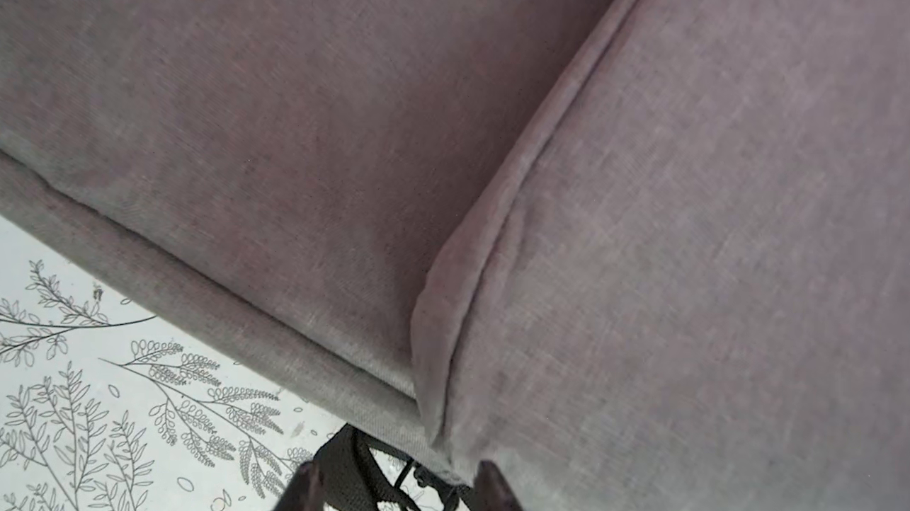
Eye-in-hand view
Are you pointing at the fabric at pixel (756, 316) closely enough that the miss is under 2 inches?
No
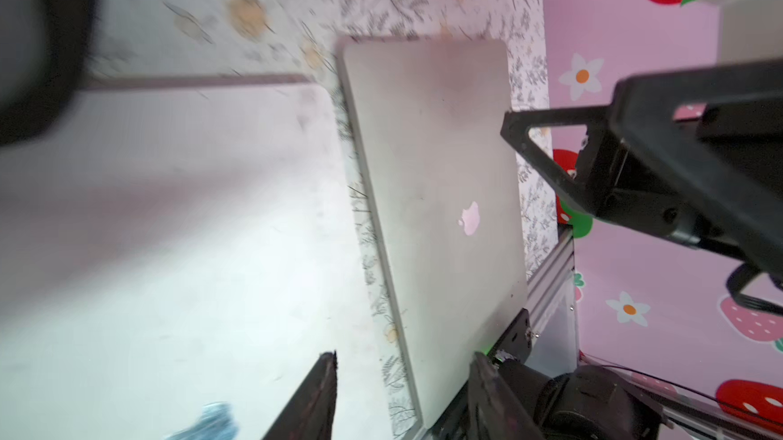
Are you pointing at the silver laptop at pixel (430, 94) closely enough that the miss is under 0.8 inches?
No
